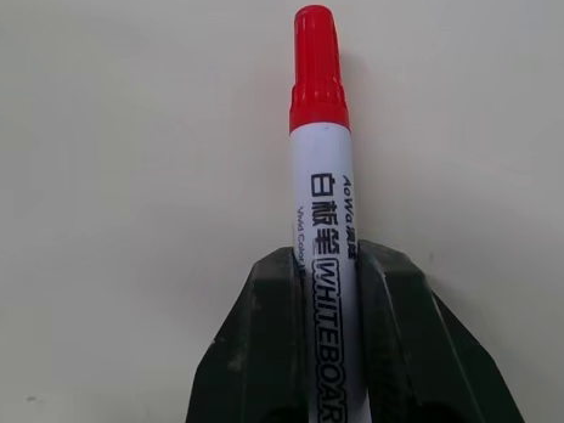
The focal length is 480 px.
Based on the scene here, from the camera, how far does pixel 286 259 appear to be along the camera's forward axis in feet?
0.292

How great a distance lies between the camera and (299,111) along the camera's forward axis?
0.104 metres

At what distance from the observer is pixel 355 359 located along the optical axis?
8.7 centimetres

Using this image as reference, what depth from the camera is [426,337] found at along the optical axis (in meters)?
0.066

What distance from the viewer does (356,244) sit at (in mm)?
95

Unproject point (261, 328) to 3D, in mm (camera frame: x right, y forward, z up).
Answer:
(-3, 69, -17)

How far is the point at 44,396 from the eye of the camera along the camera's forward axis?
0.104 m

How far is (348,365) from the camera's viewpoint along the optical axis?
0.282ft

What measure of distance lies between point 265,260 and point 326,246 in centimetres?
1.2

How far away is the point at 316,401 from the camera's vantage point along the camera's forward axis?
85mm

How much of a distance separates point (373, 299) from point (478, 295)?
36 mm

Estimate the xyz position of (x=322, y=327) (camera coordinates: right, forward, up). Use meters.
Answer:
(0.007, 0.087, -0.021)

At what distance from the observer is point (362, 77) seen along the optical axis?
0.120 meters

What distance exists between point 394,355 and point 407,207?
49 millimetres

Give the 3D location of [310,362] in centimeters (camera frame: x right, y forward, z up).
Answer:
(0.5, 8.7, -2.7)

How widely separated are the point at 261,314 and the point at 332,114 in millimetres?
48

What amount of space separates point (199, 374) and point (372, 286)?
0.110 ft
